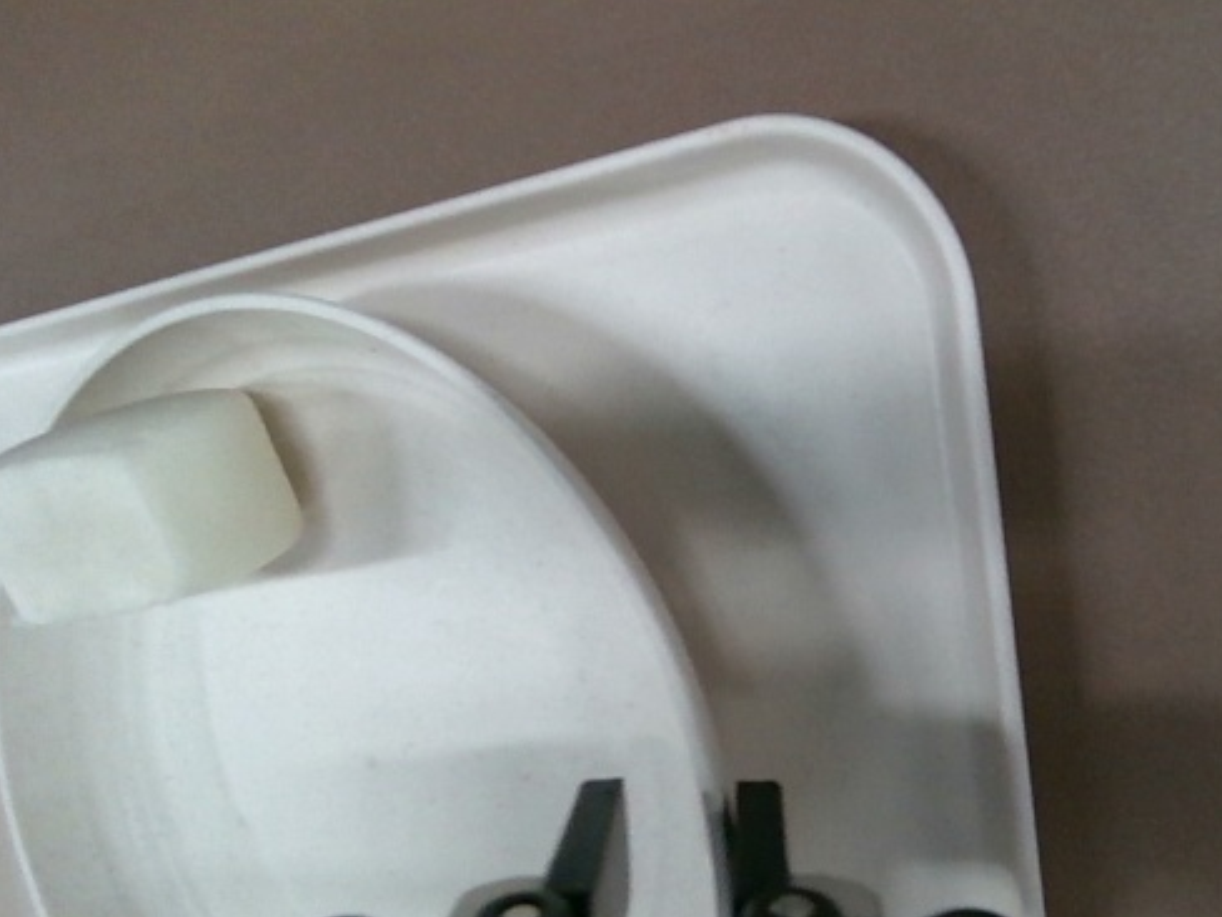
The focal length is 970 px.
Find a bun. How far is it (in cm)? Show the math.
Position in the image: (133, 504)
Opposite edges: (97, 414), (155, 603)
Size in pixels = sqrt((155 - 97)^2 + (603 - 414)^2) = 198 px
Physical size ≈ 3.9 cm
Depth = focal length * physical size / size in pixels = 970 * 3.9 / 198 = 19.1 cm
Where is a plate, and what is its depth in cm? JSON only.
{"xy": [311, 757], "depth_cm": 22.5}
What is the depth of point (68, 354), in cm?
24.7
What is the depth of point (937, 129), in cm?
15.1
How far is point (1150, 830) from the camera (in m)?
0.149
